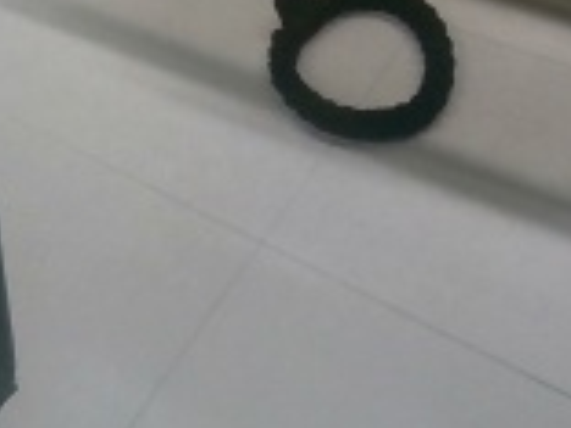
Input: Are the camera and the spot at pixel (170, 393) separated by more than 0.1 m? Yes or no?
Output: yes
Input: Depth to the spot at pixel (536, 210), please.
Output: 0.207 m
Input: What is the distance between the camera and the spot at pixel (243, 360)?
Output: 0.199 m
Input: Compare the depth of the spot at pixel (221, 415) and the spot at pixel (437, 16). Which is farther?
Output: the spot at pixel (437, 16)
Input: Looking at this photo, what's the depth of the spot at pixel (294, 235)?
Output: 0.215 m
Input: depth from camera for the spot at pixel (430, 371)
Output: 0.190 m
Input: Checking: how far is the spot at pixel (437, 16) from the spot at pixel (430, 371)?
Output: 0.111 m
